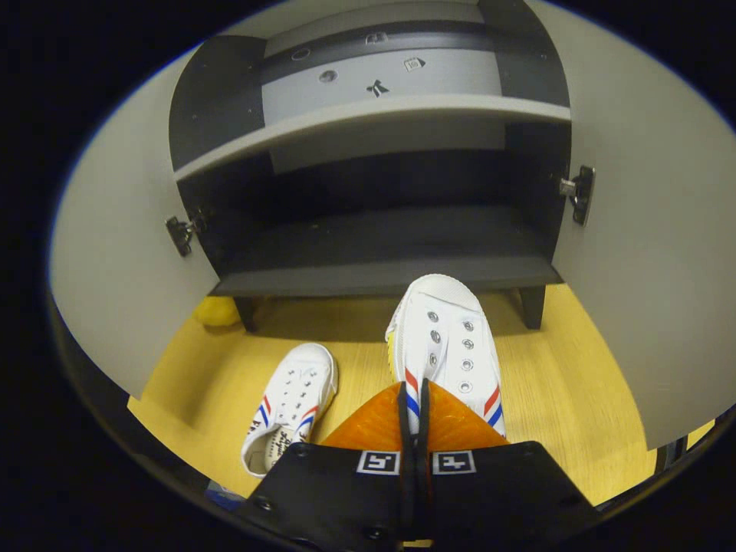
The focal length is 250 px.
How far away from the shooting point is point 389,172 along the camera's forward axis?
16.93 inches

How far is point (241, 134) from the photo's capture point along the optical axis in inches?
14.24

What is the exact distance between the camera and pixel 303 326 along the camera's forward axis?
0.371 metres

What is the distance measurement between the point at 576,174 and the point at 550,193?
64 millimetres

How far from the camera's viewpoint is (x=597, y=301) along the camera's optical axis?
13.5cm

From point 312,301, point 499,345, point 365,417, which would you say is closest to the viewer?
point 365,417

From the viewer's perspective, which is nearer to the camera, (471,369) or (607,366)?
(471,369)

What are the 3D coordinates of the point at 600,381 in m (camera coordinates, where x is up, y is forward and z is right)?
(-0.157, 0.177, 0.289)

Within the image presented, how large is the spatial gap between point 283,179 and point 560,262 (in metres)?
0.503

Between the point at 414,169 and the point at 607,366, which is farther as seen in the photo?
the point at 414,169

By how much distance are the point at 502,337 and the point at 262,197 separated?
49.8 cm

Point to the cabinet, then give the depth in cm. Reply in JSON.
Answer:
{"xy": [382, 261], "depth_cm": 28.8}

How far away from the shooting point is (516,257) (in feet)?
0.807

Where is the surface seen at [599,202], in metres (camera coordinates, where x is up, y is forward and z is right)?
(0.070, 0.119, 0.177)

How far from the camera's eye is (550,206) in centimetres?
21.0

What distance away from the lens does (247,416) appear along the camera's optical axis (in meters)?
0.246

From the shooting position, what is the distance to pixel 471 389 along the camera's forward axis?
0.128 metres

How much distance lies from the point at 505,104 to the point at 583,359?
14.00 inches
